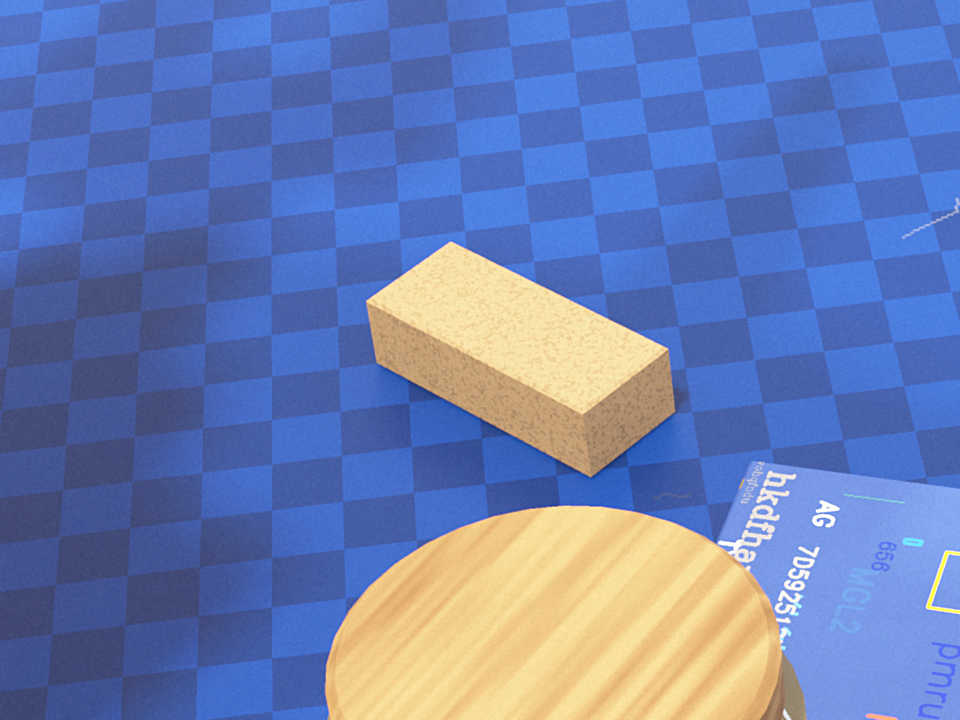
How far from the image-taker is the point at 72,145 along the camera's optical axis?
899 mm

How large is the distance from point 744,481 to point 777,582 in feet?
0.111

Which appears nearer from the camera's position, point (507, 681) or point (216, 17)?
point (507, 681)

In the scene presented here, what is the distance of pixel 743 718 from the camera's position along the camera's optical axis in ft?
1.813

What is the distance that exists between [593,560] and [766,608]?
3.4 cm

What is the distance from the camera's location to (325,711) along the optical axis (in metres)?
0.714

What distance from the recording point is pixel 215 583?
751 mm

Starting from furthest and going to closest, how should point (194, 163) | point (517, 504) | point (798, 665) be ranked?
point (194, 163) → point (517, 504) → point (798, 665)

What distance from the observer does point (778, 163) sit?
0.854 meters

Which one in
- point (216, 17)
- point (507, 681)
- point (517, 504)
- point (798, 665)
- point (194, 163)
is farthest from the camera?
point (216, 17)

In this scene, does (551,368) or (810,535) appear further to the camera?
(551,368)

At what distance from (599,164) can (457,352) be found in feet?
0.347

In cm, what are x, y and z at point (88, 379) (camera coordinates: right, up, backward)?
(-9.8, -0.5, -81.6)

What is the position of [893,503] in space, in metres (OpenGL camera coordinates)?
(0.089, -0.031, -0.707)

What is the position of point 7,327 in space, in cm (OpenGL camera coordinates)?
(-12.1, 0.8, -83.7)

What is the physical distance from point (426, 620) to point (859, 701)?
12.0cm

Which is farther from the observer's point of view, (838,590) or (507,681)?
(838,590)

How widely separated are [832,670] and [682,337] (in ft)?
0.496

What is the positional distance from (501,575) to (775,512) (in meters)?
0.135

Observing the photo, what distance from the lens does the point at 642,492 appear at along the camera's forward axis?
0.758m

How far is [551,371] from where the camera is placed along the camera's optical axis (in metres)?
0.764

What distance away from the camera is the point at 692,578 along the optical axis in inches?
22.87

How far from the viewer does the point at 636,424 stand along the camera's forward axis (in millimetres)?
769
